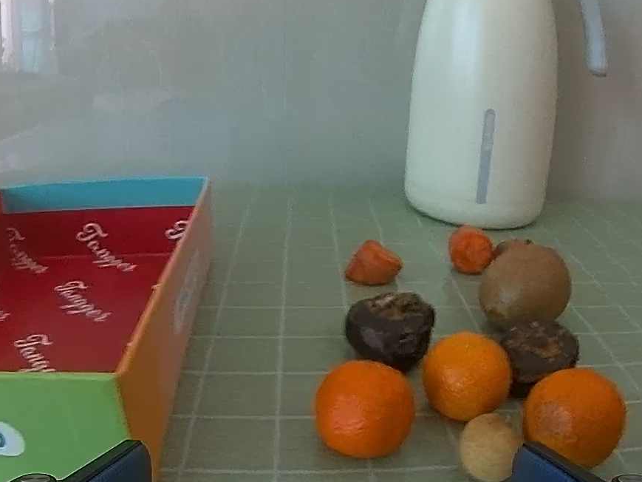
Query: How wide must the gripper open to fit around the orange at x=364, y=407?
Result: approximately 3.8 centimetres
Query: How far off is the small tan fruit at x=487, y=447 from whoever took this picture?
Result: approximately 19.2 centimetres
